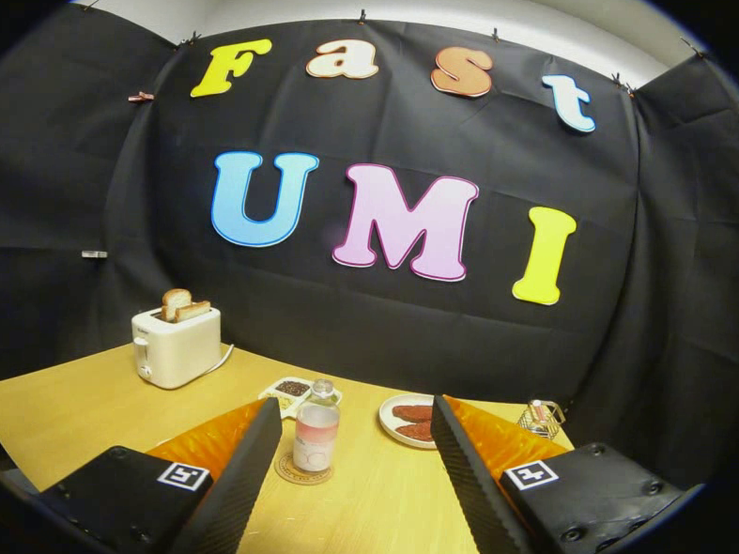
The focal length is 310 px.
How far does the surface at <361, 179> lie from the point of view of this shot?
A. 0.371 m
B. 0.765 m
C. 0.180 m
B
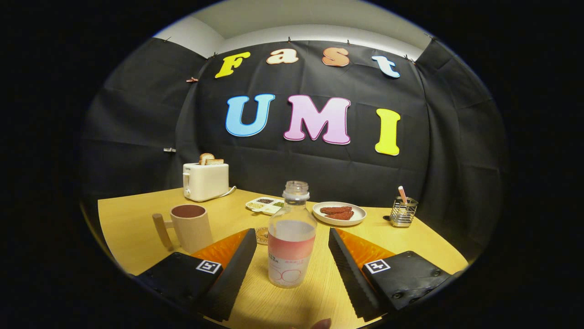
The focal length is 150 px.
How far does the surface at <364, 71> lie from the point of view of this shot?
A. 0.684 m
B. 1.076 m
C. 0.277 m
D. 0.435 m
A
